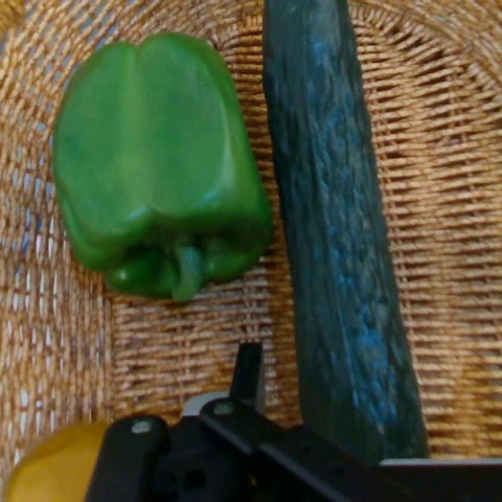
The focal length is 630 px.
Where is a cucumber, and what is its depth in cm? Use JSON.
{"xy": [359, 387], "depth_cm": 19.1}
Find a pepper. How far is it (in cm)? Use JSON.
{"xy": [165, 208], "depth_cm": 19.3}
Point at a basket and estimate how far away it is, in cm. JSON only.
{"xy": [494, 94], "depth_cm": 26.1}
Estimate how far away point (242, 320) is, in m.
0.245
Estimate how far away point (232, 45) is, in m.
0.275
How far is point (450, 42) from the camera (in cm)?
26.7
